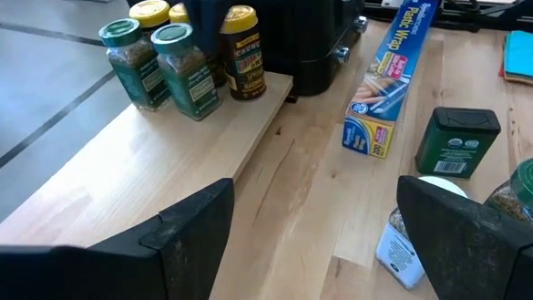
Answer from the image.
Question: Suppose two grippers wait at opposite side edges of the image. Which one, left or right, has the shorter reach to the yellow-lidded jar near [150, 9]?
Answer: left

Question: Which way could the yellow-lidded jar near [150, 9] slide in the image and risk hitting the white-lidded jar near [397, 257], left or right?
Answer: right

Question: If the gripper ignored the item closer to the image's bottom edge, which of the white-lidded jar near [397, 257] or the yellow-lidded jar near [150, 9] would it pick?
Answer: the yellow-lidded jar

Question: Scanning the image from right to left, is the white-lidded jar near [397, 257] passed before the green-lidded jar near [130, 49]?
Answer: yes

